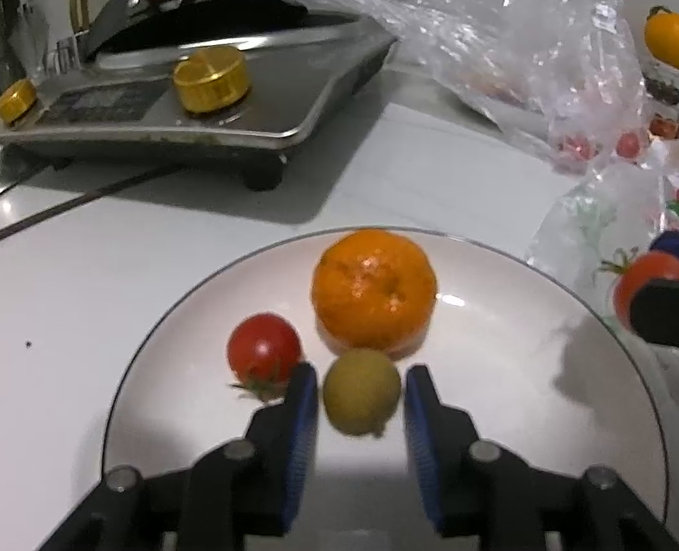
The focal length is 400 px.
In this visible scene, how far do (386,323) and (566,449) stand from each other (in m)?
0.08

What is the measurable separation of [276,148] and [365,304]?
0.305 ft

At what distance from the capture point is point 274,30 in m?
0.27

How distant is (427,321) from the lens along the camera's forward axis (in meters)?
0.14

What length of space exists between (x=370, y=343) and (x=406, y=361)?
26 mm

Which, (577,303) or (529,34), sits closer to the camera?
(577,303)

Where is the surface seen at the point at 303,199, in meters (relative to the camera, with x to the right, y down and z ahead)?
(-0.023, -0.048, 0.247)

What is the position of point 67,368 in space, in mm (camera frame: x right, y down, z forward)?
(-125, 42, 146)

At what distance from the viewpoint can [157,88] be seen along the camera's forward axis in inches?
8.29

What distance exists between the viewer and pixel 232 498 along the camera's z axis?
0.06 m

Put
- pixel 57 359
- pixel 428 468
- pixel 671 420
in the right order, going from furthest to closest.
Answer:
pixel 57 359 → pixel 671 420 → pixel 428 468

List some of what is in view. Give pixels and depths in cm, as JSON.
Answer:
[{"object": "small yellow-green fruit", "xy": [361, 400], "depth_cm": 11.0}, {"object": "white plate", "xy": [521, 352], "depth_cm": 14.5}, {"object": "small red tomato", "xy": [263, 349], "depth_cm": 12.3}, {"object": "orange mandarin", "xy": [375, 289], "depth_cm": 12.5}]

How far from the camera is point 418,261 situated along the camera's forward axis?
0.438 ft

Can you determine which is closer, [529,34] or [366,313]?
[366,313]

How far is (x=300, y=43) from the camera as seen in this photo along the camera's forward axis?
0.26 metres

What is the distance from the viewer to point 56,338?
15.8cm

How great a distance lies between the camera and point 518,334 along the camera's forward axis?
0.15m

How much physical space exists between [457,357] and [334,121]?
0.27 meters
